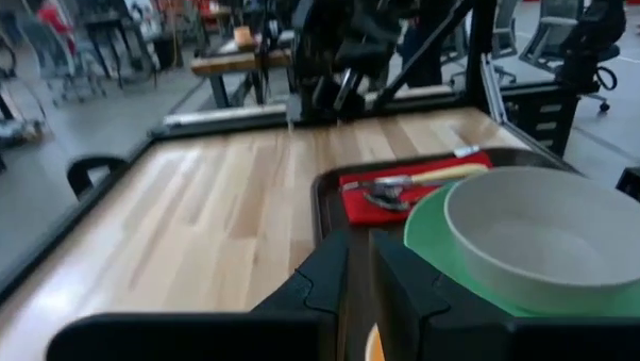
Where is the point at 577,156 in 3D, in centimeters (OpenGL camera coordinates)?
(167.5, 15.9, -216.5)

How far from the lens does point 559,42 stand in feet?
9.121

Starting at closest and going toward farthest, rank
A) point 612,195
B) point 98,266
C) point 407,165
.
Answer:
1. point 612,195
2. point 98,266
3. point 407,165

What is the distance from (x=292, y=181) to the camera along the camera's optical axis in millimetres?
570

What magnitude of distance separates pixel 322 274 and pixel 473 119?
2.377 ft

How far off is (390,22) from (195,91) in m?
4.426

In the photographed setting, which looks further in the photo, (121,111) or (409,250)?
(121,111)

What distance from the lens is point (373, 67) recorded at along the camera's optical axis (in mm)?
414

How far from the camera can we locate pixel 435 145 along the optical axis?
2.049 ft

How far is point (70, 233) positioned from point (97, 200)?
0.085m

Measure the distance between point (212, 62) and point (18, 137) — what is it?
307.4 cm

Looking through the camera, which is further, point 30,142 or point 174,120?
point 30,142

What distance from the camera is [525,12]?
421.9cm

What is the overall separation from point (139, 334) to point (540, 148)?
0.656m

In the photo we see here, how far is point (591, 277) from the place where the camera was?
0.305 metres

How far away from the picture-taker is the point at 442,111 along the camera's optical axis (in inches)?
30.42

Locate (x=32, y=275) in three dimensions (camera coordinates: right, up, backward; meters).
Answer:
(-0.360, -0.119, -0.436)

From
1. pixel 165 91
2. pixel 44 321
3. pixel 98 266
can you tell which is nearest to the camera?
pixel 44 321

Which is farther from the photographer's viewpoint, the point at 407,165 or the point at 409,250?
the point at 407,165

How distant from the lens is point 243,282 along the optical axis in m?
0.381

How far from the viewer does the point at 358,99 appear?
0.449 meters

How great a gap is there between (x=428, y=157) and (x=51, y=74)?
5.459 metres

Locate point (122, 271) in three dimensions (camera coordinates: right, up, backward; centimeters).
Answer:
(-24.1, -11.1, -42.3)
